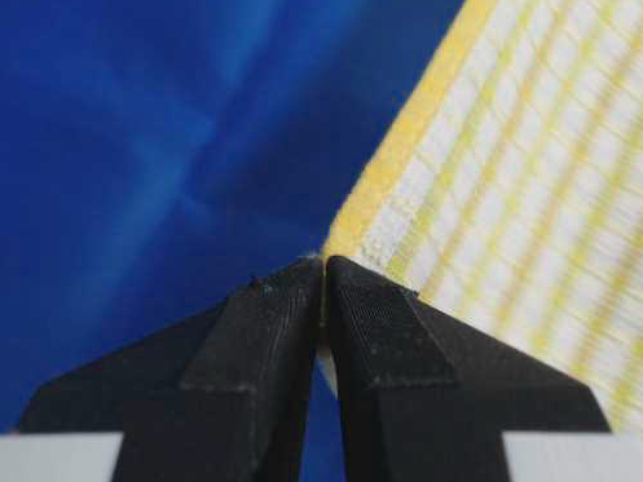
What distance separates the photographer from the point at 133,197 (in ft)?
0.766

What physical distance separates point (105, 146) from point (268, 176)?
0.049m

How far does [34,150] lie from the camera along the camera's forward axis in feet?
0.785

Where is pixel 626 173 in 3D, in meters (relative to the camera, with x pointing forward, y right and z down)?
(0.229, 0.085, -0.019)

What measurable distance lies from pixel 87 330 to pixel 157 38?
91 mm

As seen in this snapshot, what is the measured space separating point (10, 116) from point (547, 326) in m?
0.164

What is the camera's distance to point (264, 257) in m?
0.226

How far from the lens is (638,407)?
0.205m

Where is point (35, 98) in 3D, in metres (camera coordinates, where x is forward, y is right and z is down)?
(0.244, -0.085, -0.042)

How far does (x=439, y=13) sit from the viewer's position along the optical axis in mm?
247

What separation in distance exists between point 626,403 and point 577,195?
0.187ft

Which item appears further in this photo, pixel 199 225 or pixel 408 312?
pixel 199 225

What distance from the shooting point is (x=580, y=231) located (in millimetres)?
222

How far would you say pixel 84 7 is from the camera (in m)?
0.253

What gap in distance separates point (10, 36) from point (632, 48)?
0.608 feet

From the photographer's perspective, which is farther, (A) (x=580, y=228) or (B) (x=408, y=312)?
(A) (x=580, y=228)

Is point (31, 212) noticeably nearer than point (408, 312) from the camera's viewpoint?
No

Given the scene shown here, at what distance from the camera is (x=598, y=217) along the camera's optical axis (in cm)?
22.4

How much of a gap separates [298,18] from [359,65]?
0.081 feet

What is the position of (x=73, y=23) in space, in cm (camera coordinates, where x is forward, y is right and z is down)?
(25.1, -7.6, -6.6)

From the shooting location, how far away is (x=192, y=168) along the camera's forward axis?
236mm
